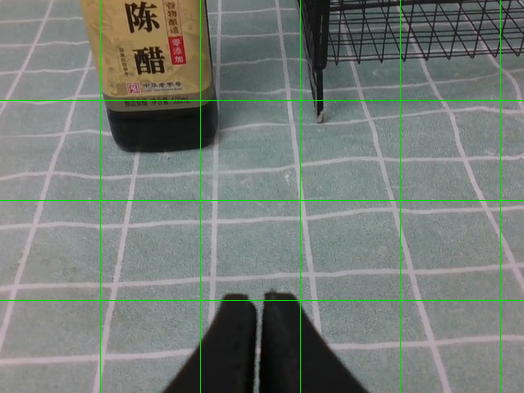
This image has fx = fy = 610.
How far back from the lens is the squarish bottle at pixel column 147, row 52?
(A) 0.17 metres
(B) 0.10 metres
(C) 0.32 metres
(C)

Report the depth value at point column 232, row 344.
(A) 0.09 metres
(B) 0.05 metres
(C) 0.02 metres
(A)

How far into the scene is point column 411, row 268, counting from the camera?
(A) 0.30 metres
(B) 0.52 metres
(A)

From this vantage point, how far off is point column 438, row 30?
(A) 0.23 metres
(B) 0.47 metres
(B)

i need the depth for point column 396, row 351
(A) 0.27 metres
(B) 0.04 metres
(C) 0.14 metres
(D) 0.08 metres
(A)

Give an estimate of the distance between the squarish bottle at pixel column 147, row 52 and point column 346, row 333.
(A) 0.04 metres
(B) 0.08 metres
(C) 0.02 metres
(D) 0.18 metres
(D)

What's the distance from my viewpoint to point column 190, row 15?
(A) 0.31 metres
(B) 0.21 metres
(A)

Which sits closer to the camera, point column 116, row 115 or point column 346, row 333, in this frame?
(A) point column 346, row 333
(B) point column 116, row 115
(A)

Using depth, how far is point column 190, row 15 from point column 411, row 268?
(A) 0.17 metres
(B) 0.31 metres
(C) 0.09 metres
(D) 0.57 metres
(A)

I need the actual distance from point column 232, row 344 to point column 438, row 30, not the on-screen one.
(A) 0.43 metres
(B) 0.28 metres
(A)

